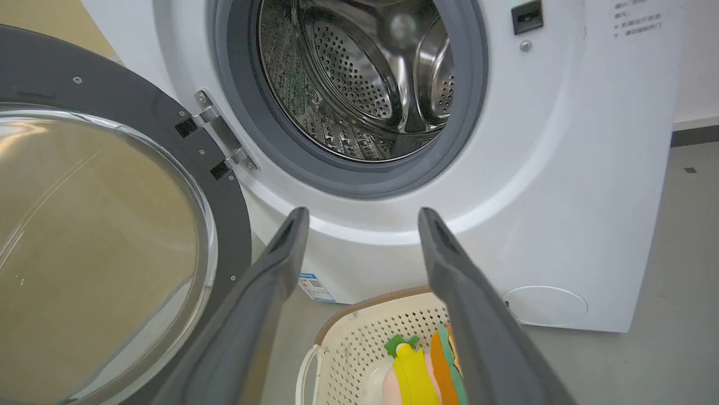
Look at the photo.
(1) Give me the depth of the metal hinge seen at (222, 134). In cm, please.
Solution: 42.8
(2) Tell me which of the grey gasket seen at (467, 112) and the steel drum seen at (360, 84) is more distant from the lens.
Solution: steel drum
(3) Compared to point (62, 107), how much farther from the lens is point (303, 42) in cm?
Solution: 38.7
(4) Which has more distance from the camera: point (367, 231) or point (629, 148)?
Solution: point (367, 231)
(5) For this image, determine the depth of point (622, 102). In cm, please.
Solution: 21.5
(6) What's the z-distance of point (229, 241) from the camera in cm?
Solution: 44.2
(7) how far away is point (410, 24) from the camera in this shot
In cm, please.
Solution: 58.5
